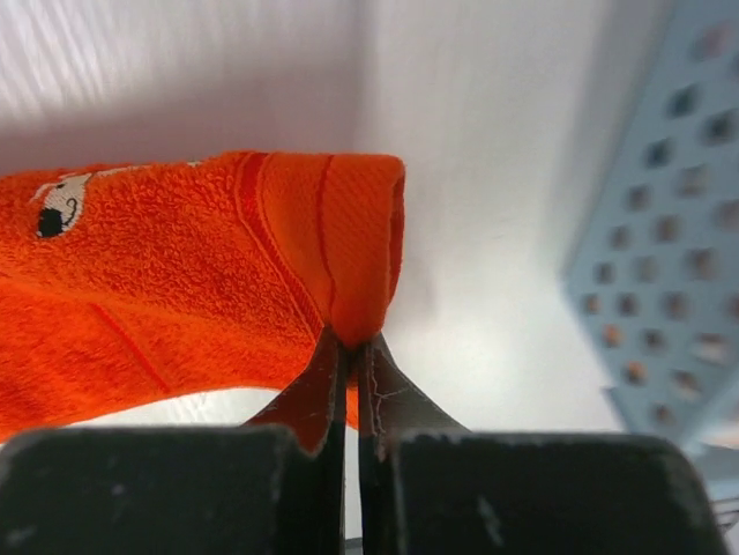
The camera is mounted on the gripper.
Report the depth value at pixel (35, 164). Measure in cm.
about 14.0 centimetres
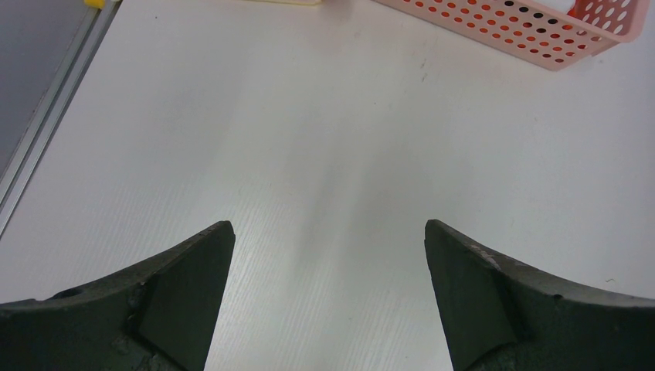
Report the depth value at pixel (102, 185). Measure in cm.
about 33.0 centimetres
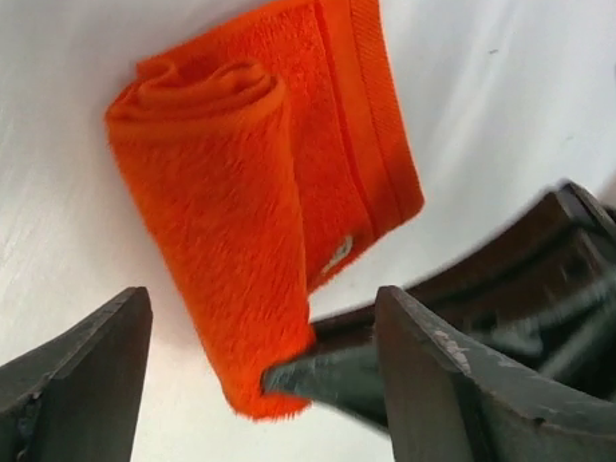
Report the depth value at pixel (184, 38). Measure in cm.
about 20.1 centimetres
